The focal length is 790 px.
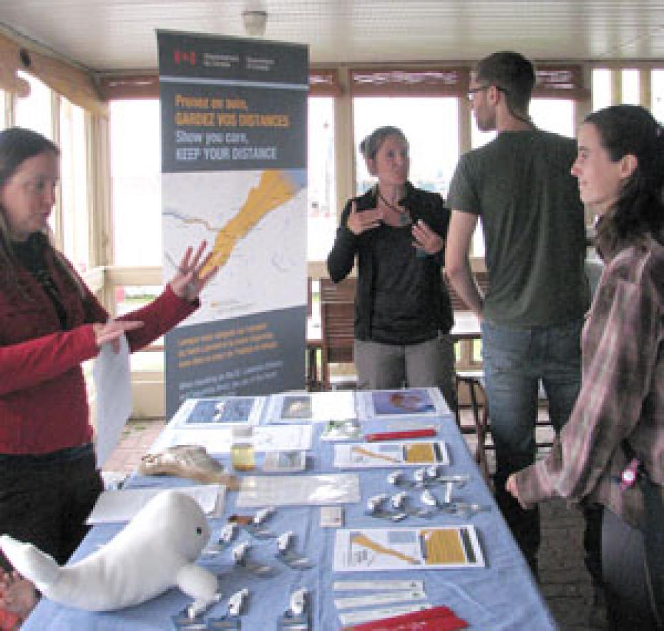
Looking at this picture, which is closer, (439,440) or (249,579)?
(249,579)

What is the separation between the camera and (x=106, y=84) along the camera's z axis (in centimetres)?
555

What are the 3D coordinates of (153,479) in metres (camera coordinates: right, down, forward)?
(-0.43, 0.40, 1.90)

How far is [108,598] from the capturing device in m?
1.26

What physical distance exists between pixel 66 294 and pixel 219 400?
82 centimetres

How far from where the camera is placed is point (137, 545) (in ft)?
4.34

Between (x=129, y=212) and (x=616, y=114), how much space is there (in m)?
4.74

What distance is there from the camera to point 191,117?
3.31m

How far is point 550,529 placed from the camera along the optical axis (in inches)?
139

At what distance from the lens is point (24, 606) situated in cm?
158

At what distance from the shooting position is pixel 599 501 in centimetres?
151

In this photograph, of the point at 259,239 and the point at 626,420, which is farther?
the point at 259,239

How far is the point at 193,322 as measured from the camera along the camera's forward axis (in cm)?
341

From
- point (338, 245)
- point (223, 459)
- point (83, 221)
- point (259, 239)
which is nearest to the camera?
point (223, 459)

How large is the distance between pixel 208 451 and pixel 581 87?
4.61 m

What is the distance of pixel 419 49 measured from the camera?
5199mm

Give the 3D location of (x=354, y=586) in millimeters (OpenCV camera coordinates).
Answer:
(38, 459, 1339)

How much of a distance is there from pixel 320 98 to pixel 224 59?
242 cm

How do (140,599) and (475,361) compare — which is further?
(475,361)

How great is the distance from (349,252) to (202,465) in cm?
129

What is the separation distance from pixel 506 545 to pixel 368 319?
5.10 ft

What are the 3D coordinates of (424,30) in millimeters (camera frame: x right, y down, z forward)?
(538, -1657, 4582)

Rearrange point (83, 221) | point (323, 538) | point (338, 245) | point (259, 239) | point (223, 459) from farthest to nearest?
point (83, 221) → point (259, 239) → point (338, 245) → point (223, 459) → point (323, 538)
